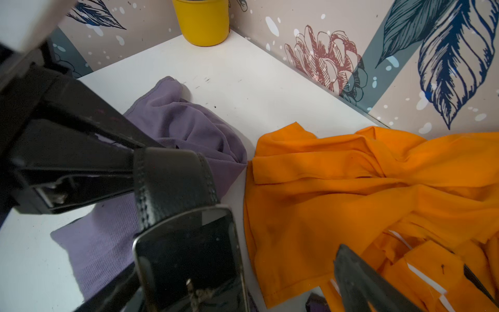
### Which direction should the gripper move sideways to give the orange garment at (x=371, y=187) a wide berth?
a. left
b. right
a.

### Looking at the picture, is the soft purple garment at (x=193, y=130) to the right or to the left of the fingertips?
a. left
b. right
a.

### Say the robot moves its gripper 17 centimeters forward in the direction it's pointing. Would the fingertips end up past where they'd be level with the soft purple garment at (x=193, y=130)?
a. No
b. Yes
a.

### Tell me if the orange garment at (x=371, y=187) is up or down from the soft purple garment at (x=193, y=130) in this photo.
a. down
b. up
a.

